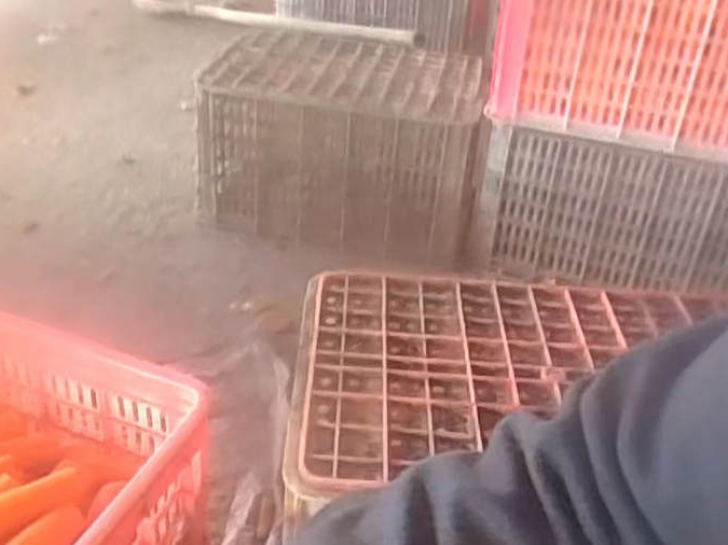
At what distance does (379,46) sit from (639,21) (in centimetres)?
45.1

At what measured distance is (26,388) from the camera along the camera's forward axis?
0.828 m

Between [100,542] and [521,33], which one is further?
[521,33]

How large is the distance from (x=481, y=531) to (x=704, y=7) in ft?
3.247

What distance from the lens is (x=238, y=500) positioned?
1.011 meters

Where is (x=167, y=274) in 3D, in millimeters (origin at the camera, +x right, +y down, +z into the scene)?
(-328, 3, 1355)

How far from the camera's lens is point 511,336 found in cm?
86.2

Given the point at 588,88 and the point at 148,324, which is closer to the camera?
the point at 588,88

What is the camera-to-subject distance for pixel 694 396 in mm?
296

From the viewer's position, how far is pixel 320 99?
1.311 m

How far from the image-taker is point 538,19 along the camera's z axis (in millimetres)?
1187

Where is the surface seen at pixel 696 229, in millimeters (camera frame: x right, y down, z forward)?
(507, -65, 1262)

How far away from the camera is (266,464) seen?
1.050m

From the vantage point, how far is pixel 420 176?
54.24 inches

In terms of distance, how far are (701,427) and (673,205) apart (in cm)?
106.0

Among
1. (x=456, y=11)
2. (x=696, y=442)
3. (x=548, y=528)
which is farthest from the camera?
(x=456, y=11)

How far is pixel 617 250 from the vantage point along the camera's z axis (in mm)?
1350

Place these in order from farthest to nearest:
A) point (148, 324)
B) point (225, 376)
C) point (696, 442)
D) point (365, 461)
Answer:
point (148, 324), point (225, 376), point (365, 461), point (696, 442)

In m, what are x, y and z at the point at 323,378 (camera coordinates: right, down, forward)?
(-0.039, 0.100, 0.768)

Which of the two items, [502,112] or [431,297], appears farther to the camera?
[502,112]

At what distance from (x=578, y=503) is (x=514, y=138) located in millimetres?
1053

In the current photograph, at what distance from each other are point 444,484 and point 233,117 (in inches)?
44.05

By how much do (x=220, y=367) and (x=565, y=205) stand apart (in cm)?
61.2
